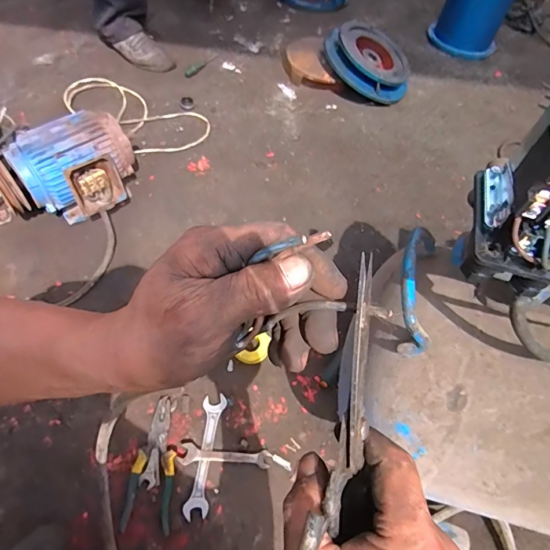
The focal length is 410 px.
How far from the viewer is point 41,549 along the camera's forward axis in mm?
564

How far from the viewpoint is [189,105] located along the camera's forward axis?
3.909 feet

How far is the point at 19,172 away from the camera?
0.830m

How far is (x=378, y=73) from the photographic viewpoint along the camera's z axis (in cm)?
128.7

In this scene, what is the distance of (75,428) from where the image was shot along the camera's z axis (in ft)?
2.263

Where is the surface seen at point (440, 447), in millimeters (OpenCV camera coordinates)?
(158, 165, 393)

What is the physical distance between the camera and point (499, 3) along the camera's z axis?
5.096 ft

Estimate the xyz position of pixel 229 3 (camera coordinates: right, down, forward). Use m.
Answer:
(-0.169, -1.008, 1.532)

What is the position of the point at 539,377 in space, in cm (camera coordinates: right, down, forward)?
(24.6, 9.5, 38.3)

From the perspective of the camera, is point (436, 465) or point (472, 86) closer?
point (436, 465)

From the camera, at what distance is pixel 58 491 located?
2.093 ft

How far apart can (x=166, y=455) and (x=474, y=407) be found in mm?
483

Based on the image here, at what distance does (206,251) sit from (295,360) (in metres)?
0.076

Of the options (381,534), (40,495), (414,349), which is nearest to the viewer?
(381,534)

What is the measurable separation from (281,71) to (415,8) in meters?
0.914

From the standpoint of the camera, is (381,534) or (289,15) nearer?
(381,534)

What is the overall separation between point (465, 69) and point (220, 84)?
95.2cm

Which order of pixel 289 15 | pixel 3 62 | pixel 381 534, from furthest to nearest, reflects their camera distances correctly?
pixel 289 15
pixel 3 62
pixel 381 534

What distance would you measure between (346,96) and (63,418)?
119.2 cm

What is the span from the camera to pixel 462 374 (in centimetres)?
38.4

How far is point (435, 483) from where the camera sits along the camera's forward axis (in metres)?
0.416

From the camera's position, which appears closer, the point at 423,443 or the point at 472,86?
the point at 423,443

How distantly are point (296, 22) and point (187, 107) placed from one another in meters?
0.780
